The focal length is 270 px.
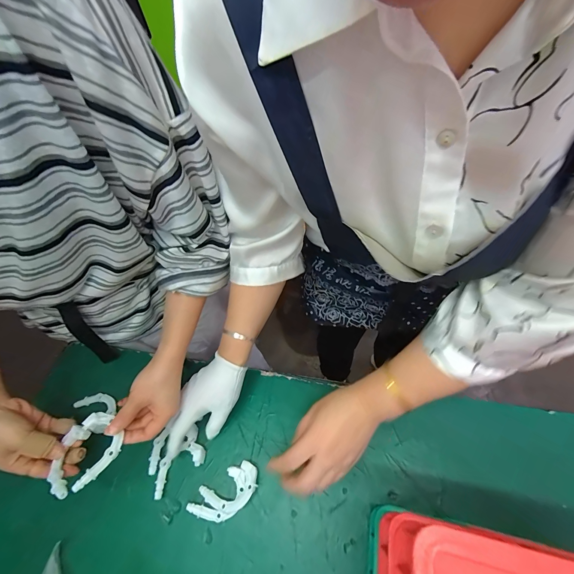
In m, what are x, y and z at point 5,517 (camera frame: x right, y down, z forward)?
(-0.408, 0.335, 0.397)

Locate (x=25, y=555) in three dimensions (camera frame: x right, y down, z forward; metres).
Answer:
(-0.355, 0.365, 0.373)

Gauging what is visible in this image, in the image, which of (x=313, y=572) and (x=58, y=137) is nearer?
(x=58, y=137)

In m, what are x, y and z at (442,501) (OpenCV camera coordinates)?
(0.207, 0.286, 0.364)

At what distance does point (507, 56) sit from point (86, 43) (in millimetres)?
263

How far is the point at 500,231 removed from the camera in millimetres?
196

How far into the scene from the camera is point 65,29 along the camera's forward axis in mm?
181

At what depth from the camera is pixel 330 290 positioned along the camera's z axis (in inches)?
19.62

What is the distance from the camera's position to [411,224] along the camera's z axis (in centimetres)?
23.1

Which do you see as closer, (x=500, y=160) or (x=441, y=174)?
(x=500, y=160)

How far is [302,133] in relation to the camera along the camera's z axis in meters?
0.212

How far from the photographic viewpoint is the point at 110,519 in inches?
15.58

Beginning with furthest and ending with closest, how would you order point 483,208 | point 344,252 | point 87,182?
point 344,252, point 87,182, point 483,208

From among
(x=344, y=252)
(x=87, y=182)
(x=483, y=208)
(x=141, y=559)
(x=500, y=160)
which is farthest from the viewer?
(x=141, y=559)

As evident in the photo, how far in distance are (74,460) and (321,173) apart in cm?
49.4

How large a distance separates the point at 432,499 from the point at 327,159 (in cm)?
44.6

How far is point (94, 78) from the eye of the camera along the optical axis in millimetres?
199

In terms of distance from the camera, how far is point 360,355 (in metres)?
1.248

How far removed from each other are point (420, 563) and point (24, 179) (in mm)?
407

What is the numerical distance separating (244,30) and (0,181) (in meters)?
0.233

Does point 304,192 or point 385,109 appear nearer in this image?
point 385,109

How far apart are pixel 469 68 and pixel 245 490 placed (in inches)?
19.51

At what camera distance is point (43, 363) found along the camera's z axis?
52.5 centimetres
